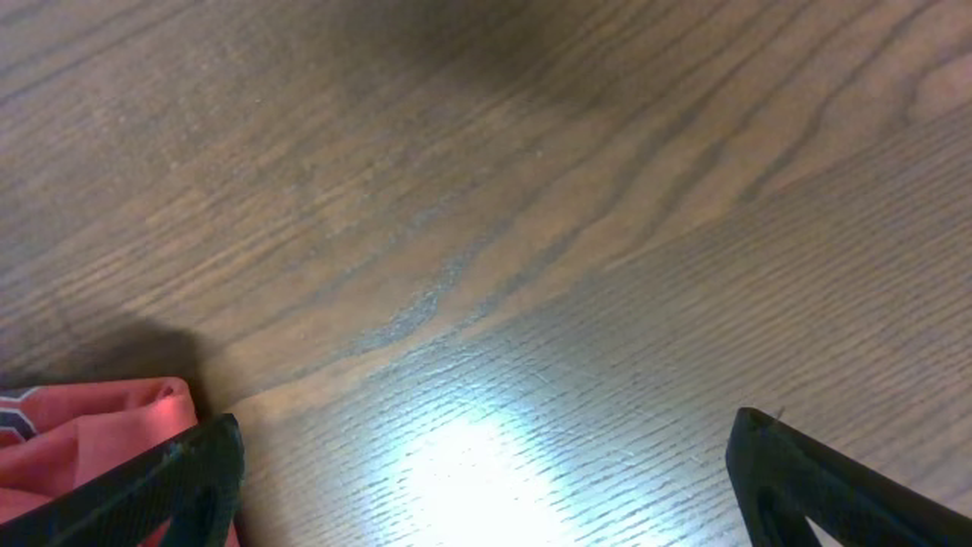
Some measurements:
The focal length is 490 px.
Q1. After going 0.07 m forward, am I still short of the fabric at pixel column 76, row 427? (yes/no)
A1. Yes

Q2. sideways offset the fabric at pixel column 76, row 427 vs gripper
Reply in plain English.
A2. To line the gripper up with the fabric at pixel column 76, row 427, it needs to move 0.191 m to the left.

